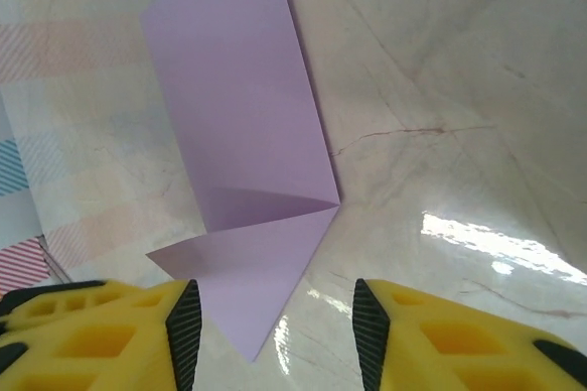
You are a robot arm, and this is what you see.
Side of the long strip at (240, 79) with respect to the end effector: left or right?
left
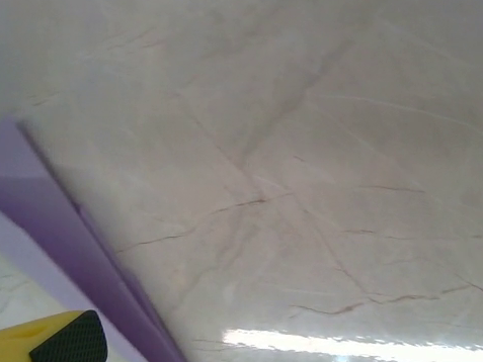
Side of the paper plane at (64, 239) with respect to the end effector: left or right?
left
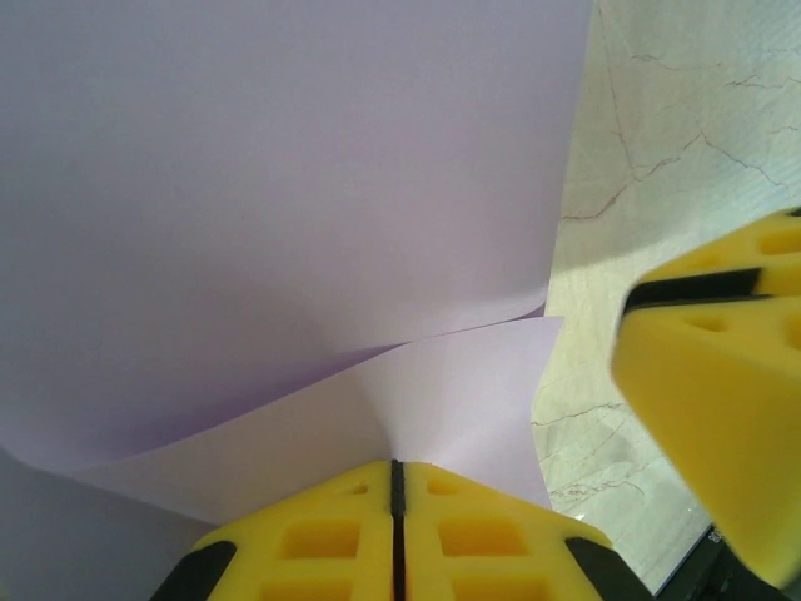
Side of the paper at (313, 188) with respect to the end effector: left or right?
left
